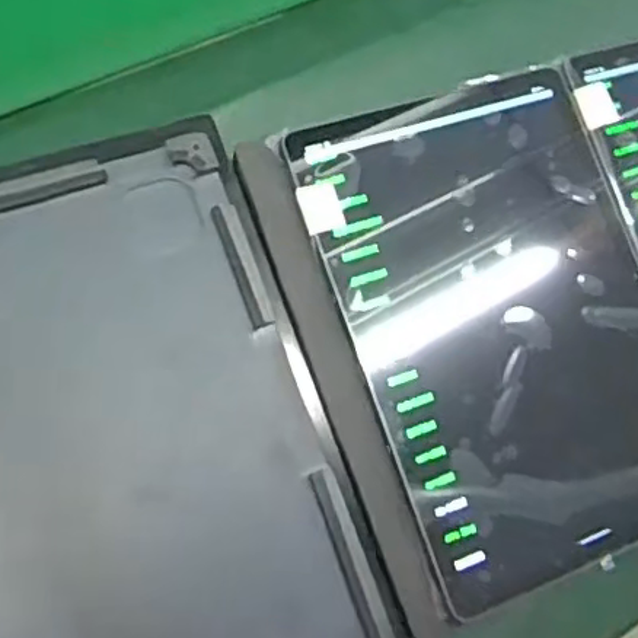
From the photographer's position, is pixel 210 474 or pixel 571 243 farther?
pixel 571 243

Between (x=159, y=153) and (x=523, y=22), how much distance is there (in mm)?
226

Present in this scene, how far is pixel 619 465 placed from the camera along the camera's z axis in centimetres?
41.5

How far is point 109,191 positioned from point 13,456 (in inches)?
5.10

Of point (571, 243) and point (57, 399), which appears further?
point (571, 243)

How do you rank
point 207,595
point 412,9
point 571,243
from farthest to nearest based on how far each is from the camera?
point 412,9 → point 571,243 → point 207,595

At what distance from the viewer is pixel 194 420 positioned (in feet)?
1.286

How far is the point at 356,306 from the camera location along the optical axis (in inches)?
16.08

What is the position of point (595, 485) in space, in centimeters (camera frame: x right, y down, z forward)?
(14.0, 8.4, 40.8)

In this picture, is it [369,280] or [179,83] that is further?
[179,83]

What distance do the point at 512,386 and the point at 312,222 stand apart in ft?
0.429

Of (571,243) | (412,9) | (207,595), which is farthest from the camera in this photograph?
(412,9)

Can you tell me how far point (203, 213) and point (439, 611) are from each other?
224 mm

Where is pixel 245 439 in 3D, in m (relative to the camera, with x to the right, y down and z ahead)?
(-0.034, 0.057, 0.395)

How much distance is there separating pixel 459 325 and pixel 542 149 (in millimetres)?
112

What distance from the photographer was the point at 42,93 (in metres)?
0.451

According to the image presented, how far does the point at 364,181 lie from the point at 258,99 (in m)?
0.076

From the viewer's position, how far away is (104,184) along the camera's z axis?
0.402 m

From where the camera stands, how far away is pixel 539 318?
0.419m

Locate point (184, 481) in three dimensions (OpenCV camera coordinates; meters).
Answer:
(-0.062, 0.075, 0.386)

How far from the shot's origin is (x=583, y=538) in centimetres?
40.5

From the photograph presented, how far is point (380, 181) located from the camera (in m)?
0.417

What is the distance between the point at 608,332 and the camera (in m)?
0.428
